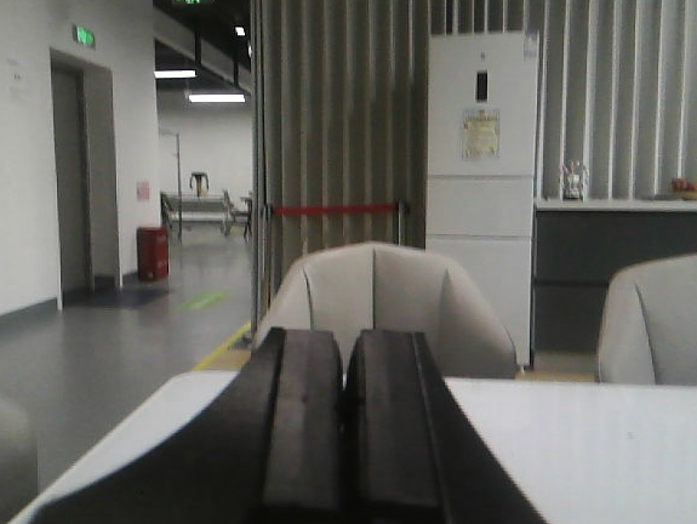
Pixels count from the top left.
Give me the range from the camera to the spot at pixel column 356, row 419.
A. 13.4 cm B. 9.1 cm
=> B
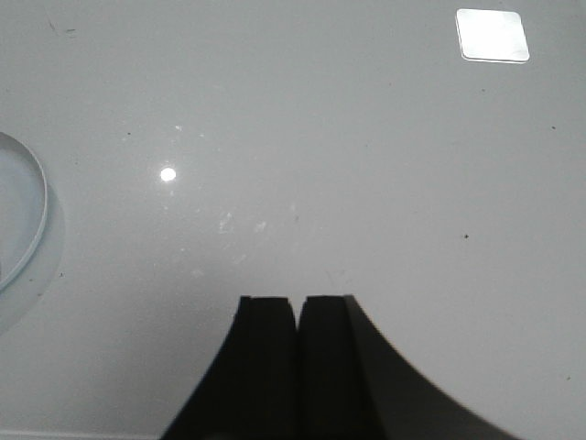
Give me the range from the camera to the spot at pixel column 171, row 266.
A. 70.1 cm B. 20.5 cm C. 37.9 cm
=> C
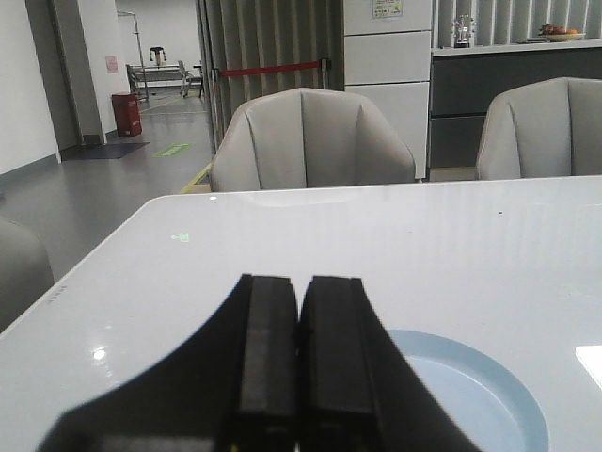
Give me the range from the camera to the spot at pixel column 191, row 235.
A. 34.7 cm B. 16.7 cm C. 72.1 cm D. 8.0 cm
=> C
